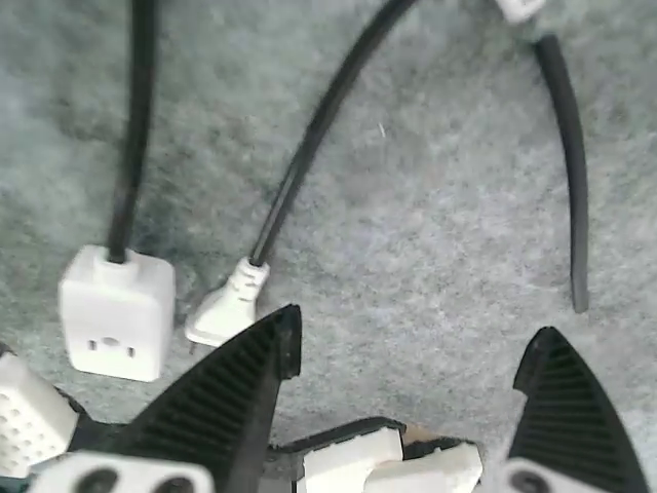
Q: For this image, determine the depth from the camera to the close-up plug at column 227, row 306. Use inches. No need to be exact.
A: 6 in
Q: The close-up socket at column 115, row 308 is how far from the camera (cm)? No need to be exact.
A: 13 cm
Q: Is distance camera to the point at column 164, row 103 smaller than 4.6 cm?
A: no
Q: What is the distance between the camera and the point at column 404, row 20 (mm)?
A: 105 mm
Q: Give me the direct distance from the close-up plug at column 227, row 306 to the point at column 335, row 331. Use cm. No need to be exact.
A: 5 cm
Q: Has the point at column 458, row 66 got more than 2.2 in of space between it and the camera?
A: yes
